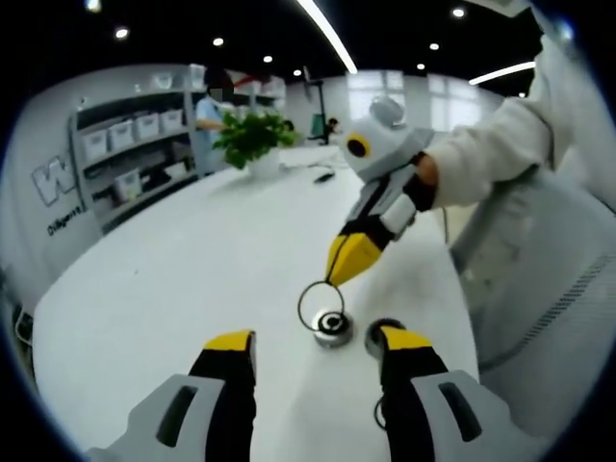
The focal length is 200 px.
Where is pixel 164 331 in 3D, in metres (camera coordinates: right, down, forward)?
(-0.198, 0.126, 0.197)

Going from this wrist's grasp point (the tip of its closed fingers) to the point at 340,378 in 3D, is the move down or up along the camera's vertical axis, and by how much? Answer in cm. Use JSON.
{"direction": "down", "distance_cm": 6.9}

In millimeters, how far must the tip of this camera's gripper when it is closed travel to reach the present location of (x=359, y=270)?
66

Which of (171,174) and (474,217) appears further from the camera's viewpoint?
(171,174)

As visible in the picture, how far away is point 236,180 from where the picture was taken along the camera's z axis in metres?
0.913

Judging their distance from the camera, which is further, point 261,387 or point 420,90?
point 420,90

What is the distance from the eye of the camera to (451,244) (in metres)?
0.299

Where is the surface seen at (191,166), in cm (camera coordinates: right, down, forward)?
(-161.9, -93.2, 226.6)

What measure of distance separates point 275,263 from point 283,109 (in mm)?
4351

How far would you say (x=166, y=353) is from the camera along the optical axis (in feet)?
0.553

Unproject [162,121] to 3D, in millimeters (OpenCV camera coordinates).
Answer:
(-1576, -1207, 1452)

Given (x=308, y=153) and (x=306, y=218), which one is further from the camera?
(x=308, y=153)

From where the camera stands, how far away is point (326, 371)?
160mm

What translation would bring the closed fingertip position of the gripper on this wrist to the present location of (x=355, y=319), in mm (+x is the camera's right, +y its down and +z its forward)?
(44, 32, 95)

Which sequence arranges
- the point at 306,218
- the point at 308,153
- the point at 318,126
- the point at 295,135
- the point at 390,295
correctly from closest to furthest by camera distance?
the point at 390,295
the point at 306,218
the point at 295,135
the point at 308,153
the point at 318,126

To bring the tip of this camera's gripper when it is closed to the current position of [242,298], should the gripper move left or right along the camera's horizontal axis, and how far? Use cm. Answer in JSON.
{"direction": "left", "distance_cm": 9.7}

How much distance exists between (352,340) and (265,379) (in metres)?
0.096

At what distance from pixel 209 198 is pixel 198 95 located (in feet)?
7.589

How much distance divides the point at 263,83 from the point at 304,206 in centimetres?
419.2

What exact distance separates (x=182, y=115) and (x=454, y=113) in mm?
5167

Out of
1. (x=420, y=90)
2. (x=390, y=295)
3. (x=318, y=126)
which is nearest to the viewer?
(x=390, y=295)

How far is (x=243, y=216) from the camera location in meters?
0.500

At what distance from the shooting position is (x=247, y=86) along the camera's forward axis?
264.7cm

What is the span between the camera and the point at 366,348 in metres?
0.173

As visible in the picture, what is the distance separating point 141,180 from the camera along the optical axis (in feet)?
5.176

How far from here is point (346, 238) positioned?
7.22 inches

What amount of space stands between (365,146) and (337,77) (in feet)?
16.264
